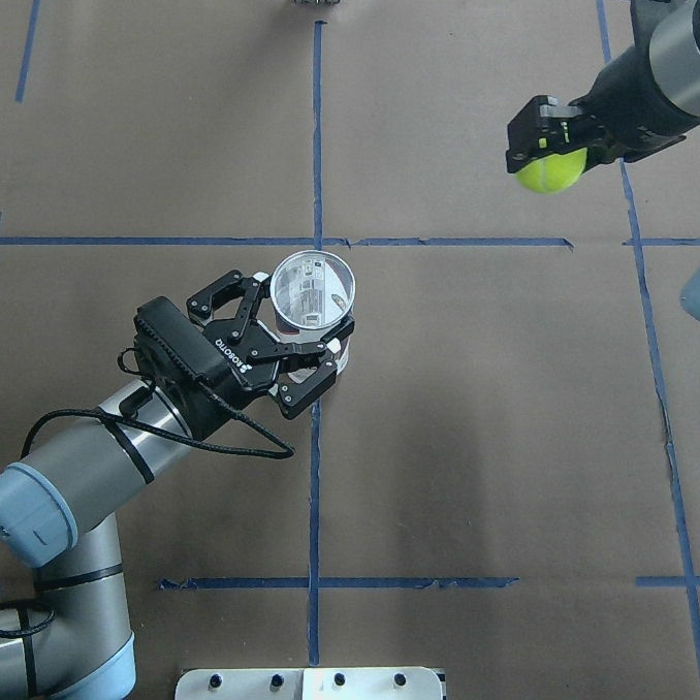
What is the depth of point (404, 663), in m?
0.726
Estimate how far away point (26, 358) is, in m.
0.837
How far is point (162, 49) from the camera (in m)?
1.001
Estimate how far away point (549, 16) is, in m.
1.026
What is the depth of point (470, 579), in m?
0.758
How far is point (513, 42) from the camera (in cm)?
101.3
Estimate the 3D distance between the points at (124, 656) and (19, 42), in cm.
81.4
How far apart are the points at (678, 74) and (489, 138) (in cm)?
49.6
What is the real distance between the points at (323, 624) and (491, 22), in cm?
82.3
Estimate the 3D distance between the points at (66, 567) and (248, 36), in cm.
74.0
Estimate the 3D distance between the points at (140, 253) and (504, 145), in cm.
48.8
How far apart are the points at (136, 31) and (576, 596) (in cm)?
91.7
